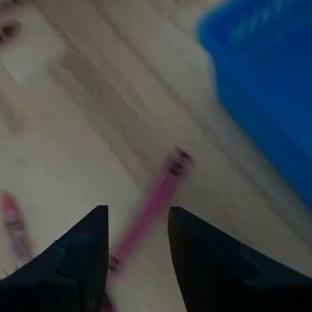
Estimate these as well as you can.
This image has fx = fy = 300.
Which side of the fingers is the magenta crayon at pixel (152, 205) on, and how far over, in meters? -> 0.010 meters to the right
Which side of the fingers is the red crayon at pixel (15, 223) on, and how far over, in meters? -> 0.067 meters to the left
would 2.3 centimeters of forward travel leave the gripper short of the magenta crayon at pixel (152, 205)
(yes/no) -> yes
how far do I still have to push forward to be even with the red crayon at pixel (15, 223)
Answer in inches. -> 2.1 inches
